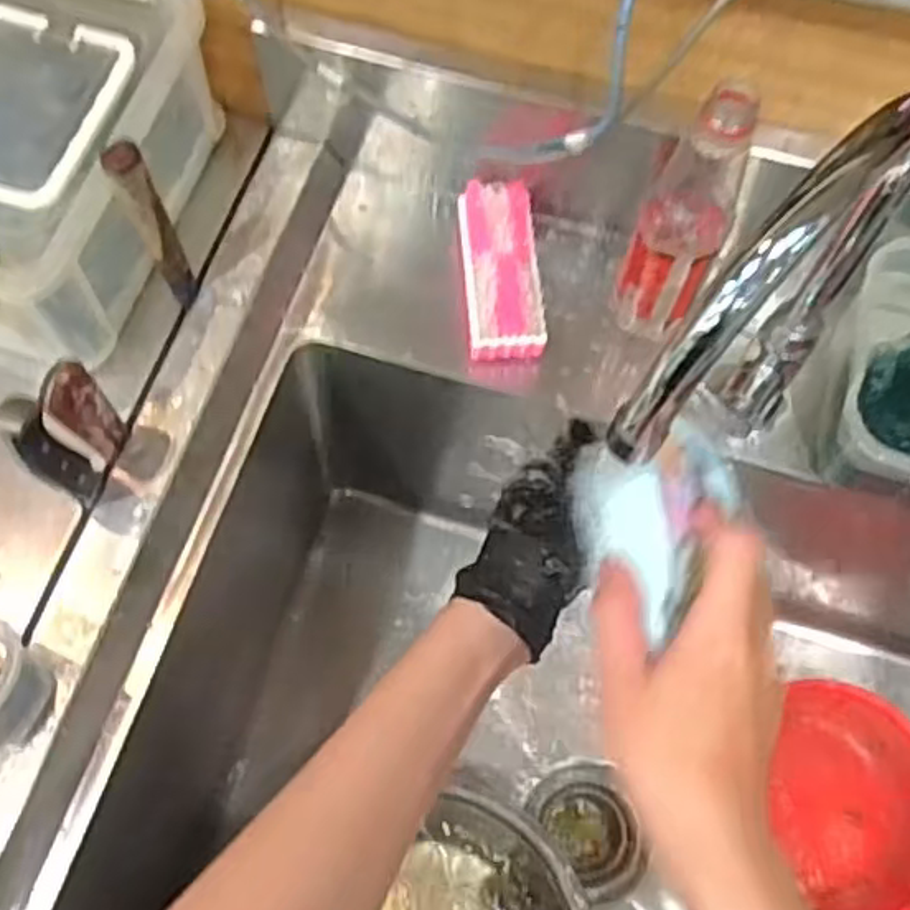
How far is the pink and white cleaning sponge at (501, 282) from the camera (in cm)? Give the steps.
Opposite edges: (493, 181), (509, 362)
True size ≈ 13.0 cm
Size in the image = sqrt((509 - 493)^2 + (362 - 181)^2) = 182 px
Focal length ≈ 940 px
Depth = focal length * true size / size in the image = 940 * 13.0 / 182 = 67.1 cm
